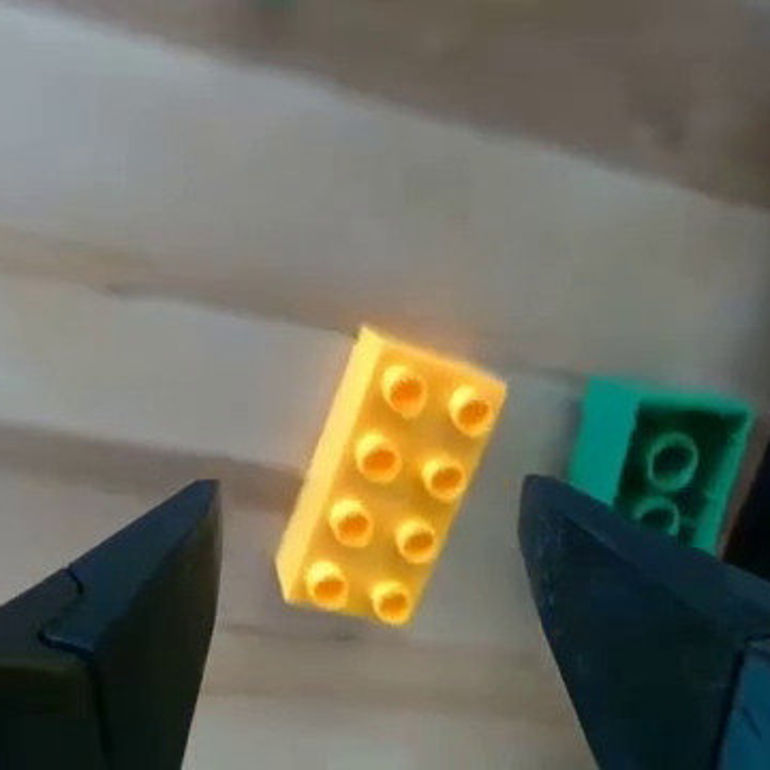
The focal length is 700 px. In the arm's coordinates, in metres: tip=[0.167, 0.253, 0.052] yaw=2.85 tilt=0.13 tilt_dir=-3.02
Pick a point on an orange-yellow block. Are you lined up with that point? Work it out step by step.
Orange-yellow block: pixel (390, 475)
Where the gripper would land: (335, 403)
Offset right in the picture ≈ 0.011 m
Offset up in the picture ≈ -0.012 m
Picture right, in the arm's axes = (cos(yaw), sin(yaw)) = (cos(2.85), sin(2.85)) = (-0.958, 0.287)
Picture up, in the arm's axes = (-sin(yaw), cos(yaw)) = (-0.287, -0.958)
Move = offset right × picture right + offset up × picture up = 0.011 × (-0.958, 0.287) + (-0.012) × (-0.287, -0.958) = (-0.007, 0.015) m
Goal = tip + move = (0.167, 0.253) + (-0.007, 0.015) = (0.160, 0.268) m
Length of the move = √((-0.007)² + 0.015²) = 0.017 m
Lined up (within 0.02 m)? 0.017 < 0.02, so yes
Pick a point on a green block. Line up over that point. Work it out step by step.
Green block: pixel (657, 458)
Where the gripper would land: (335, 403)
Offset right in the picture ≈ 0.077 m
Offset up in the picture ≈ -0.014 m
Picture right, in the arm's axes = (cos(yaw), sin(yaw)) = (cos(2.85), sin(2.85)) = (-0.958, 0.287)
Picture up, in the arm's axes = (-sin(yaw), cos(yaw)) = (-0.287, -0.958)
Move = offset right × picture right + offset up × picture up = 0.077 × (-0.958, 0.287) + (-0.014) × (-0.287, -0.958) = (-0.070, 0.036) m
Goal = tip + move = (0.167, 0.253) + (-0.070, 0.036) = (0.097, 0.289) m
Length of the move = √((-0.070)² + 0.036²) = 0.079 m
Lined up before moving (within 0.02 m)? 0.079 ≥ 0.02, so no
